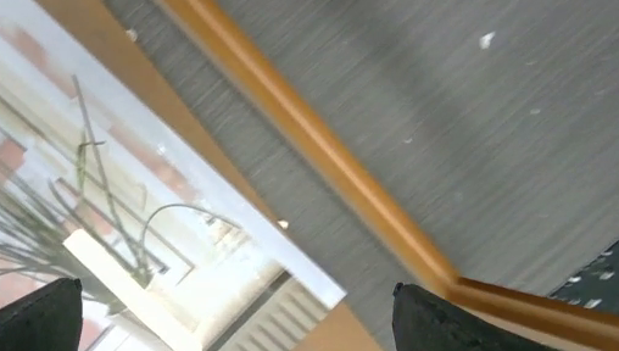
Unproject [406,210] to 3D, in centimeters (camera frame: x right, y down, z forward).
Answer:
(6.6, 2.5, 37.9)

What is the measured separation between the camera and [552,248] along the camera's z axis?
0.417 metres

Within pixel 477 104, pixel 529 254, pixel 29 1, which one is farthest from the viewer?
pixel 529 254

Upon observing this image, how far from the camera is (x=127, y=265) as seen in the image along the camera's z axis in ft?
1.071

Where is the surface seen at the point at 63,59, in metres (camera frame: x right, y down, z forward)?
(-0.143, -0.068, 0.298)

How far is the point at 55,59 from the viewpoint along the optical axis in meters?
0.297

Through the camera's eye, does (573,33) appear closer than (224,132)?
No

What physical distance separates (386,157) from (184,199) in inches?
5.47

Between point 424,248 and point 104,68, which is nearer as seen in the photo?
point 104,68

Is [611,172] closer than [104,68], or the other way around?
[104,68]

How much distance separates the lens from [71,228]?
0.313 meters

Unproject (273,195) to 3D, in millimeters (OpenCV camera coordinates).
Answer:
(-25, 14, 350)

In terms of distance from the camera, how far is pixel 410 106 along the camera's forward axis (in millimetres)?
367

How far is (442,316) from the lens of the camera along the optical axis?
116mm

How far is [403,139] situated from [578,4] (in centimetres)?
14.8

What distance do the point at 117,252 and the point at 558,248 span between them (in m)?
0.324

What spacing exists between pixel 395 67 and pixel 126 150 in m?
0.181

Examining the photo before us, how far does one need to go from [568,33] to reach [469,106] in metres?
0.083

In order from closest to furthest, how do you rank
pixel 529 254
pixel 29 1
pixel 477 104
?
pixel 29 1 < pixel 477 104 < pixel 529 254

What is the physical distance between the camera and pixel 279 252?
1.155ft

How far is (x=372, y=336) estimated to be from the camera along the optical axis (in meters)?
0.386

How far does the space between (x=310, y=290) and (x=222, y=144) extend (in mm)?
117

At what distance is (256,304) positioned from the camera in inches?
13.96
